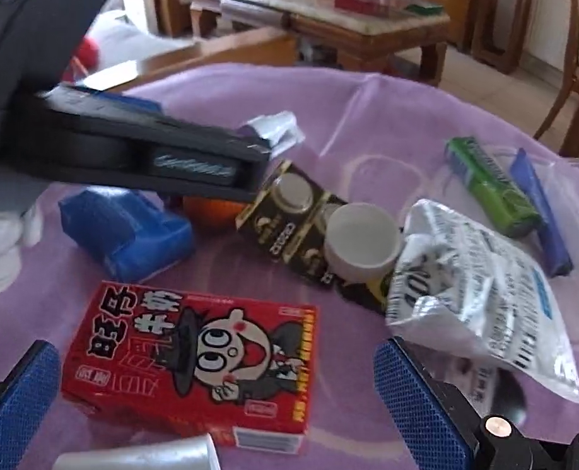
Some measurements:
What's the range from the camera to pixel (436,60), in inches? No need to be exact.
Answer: Roughly 77in
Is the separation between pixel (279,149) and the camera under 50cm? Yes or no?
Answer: Yes
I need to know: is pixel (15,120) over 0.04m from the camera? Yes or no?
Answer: Yes
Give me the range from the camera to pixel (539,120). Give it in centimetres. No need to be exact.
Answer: Roughly 204cm
